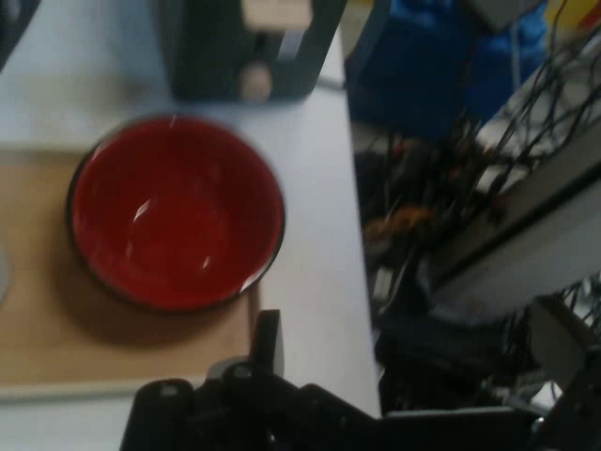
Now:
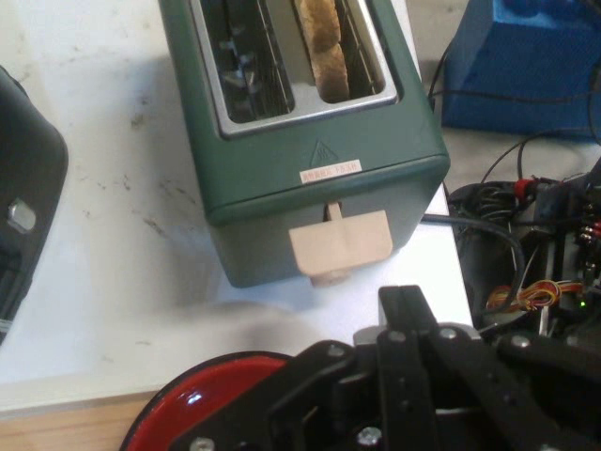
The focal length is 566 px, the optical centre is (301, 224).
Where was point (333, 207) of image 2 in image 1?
out of view
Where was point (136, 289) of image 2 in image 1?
[94, 89]
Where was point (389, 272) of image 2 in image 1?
[297, 114]
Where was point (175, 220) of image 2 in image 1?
[131, 47]
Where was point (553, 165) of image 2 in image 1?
hidden
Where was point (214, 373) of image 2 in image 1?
[164, 122]
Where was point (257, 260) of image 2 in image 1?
[206, 51]
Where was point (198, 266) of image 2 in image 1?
[147, 82]
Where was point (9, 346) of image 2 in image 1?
out of view
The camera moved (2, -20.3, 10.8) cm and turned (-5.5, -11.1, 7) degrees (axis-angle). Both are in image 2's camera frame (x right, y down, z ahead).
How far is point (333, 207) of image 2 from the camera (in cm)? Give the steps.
Same point in image 1: out of view, so can't triangulate
Depth ≈ 28.7 cm
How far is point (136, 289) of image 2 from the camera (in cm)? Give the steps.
Same point in image 1: (94, 89)
Lens distortion: small
Corrected for the turn = (94, 89) rotated by (5.5, 11.1, -7) degrees = (190, 58)
Parallax in y = 58 - 289 = -231 px
Pixels from centre = 58 - 224 = -166 px
Depth = (focal length × move down - pixels from centre × move ahead) / parallax = (566 × (-20.3) - (-166) × 10.8) / (-231) = (-11489.8 - (-1792.8)) / (-231) = -9697 / (-231) = 42.0 cm
